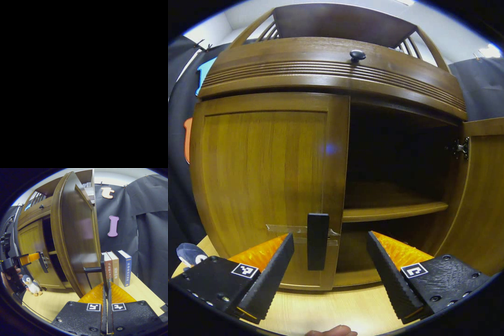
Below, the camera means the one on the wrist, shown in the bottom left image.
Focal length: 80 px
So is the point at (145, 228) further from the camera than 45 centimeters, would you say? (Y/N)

Y

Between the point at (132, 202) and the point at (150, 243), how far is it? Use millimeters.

approximately 706 millimeters

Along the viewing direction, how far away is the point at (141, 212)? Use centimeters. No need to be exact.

approximately 54 centimeters

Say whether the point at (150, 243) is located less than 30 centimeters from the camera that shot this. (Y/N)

N

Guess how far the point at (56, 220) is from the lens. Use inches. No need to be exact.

approximately 3 inches

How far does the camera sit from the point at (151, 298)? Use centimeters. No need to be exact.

approximately 20 centimeters

